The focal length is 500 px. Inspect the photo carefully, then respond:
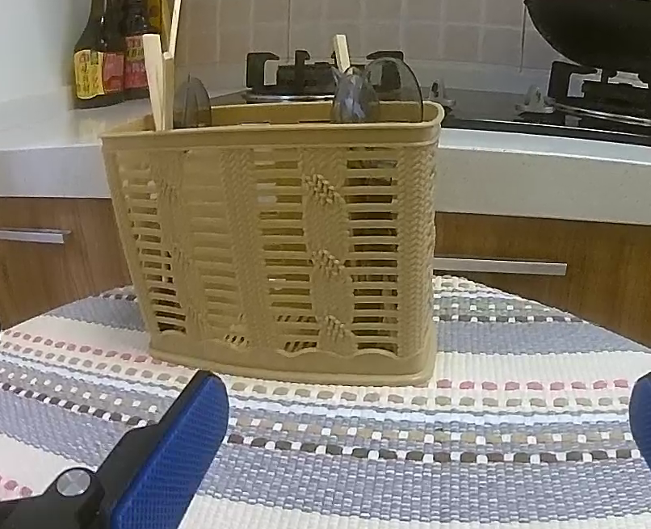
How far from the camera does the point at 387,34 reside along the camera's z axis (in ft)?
2.82

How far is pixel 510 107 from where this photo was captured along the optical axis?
0.53 meters

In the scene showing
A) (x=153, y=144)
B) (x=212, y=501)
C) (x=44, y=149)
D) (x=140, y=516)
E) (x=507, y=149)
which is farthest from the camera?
(x=44, y=149)

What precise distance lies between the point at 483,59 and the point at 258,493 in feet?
2.80

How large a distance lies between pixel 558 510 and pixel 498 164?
244mm

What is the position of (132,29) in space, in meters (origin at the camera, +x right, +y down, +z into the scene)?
(-0.379, -0.421, 0.804)

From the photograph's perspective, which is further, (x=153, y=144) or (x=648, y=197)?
(x=648, y=197)

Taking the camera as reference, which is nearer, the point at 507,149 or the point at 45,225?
the point at 507,149

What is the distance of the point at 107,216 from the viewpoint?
45.8 centimetres

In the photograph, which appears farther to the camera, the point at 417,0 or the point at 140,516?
the point at 417,0

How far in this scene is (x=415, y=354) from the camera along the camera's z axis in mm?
270

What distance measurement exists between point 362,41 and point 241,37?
0.25m

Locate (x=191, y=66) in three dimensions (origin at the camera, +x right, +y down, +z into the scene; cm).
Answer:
(-30.1, -40.8, 97.2)

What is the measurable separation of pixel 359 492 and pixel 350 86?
0.616 ft

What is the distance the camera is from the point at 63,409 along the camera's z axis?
27.0 cm

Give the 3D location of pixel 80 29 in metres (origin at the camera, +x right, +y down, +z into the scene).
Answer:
(-0.485, -0.421, 0.780)

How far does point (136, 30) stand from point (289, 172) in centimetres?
77.7

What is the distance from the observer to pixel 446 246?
0.39 metres

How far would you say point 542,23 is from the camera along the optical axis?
1.838ft

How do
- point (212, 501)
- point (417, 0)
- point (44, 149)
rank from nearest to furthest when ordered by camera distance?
point (212, 501) → point (44, 149) → point (417, 0)

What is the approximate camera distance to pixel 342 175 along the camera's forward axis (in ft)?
0.75

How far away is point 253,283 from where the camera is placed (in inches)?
10.46

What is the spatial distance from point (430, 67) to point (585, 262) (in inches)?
24.39
